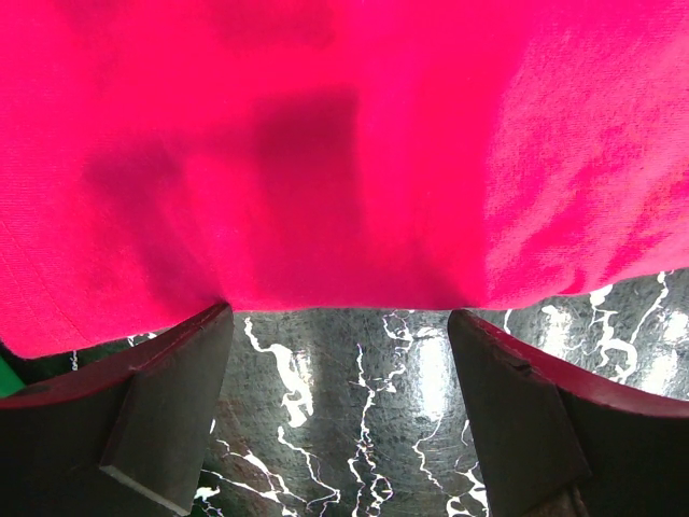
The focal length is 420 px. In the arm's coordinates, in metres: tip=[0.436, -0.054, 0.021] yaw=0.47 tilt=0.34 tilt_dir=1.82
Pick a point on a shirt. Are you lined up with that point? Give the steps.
Shirt: at (345, 140)
Going straight down, the gripper lands at: (339, 303)
Offset right in the picture: about 0.001 m
Offset up in the picture: about 0.064 m
Picture right, in the arm's axes = (cos(yaw), sin(yaw)) = (cos(0.47), sin(0.47)) = (0.892, 0.453)
Picture up, in the arm's axes = (-sin(yaw), cos(yaw)) = (-0.453, 0.892)
Move = offset right * picture right + offset up * picture up = 0.001 * (0.892, 0.453) + 0.064 * (-0.453, 0.892) = (-0.028, 0.058) m
Goal = tip + move = (0.436, -0.054) + (-0.028, 0.058) = (0.408, 0.004) m
Length of the move = sqrt((-0.028)^2 + 0.058^2) = 0.064 m
Lined up (within 0.02 m)? 0.064 >= 0.02, so no
